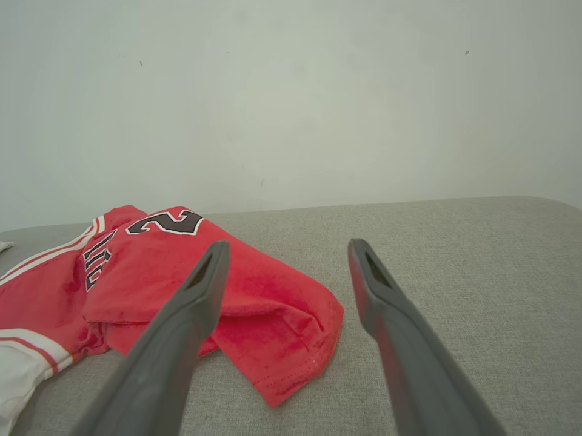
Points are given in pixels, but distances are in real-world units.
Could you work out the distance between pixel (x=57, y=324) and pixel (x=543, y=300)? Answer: 0.426m.
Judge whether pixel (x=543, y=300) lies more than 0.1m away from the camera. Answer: Yes.
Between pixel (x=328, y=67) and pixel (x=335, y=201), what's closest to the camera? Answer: Pixel (x=328, y=67).
